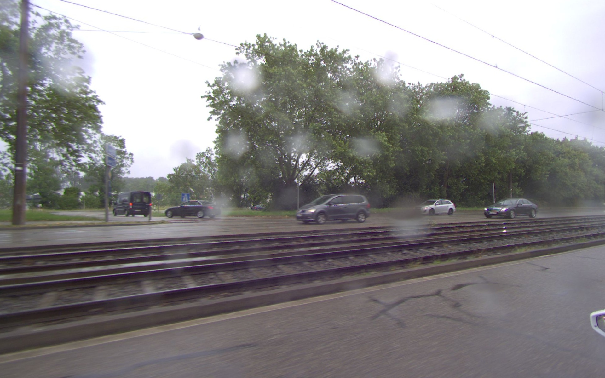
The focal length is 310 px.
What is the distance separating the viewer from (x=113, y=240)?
878cm

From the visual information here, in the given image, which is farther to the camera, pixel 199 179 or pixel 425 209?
pixel 199 179

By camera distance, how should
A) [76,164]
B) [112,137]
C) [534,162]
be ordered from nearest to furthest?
[76,164] < [534,162] < [112,137]

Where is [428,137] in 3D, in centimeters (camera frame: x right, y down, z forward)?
(1434, -595, 3595)

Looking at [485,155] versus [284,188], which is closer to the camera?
[284,188]

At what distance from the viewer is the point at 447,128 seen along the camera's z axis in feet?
127

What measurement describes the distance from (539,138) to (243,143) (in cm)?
4362

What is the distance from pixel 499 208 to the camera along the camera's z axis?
2398 cm

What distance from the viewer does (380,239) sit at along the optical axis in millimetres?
10683

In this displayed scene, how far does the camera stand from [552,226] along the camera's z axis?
47.2 ft

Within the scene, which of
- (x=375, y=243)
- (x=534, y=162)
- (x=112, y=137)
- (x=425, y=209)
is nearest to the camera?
(x=375, y=243)

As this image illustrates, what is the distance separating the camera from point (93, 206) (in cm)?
5411

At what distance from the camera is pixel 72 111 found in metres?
18.9

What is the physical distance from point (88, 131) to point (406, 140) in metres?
34.9

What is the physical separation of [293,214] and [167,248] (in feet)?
62.8

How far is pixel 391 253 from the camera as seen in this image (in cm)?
834

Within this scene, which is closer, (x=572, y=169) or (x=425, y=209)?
(x=425, y=209)

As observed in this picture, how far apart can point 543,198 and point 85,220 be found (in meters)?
66.8

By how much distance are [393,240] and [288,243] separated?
3.34 metres

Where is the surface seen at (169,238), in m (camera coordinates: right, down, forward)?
(-4.15, 1.39, 9.55)

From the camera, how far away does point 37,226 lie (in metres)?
15.2

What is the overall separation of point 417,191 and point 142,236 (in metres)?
38.1

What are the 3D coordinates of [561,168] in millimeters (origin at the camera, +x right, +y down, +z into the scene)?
(41813, -3501, 50481)
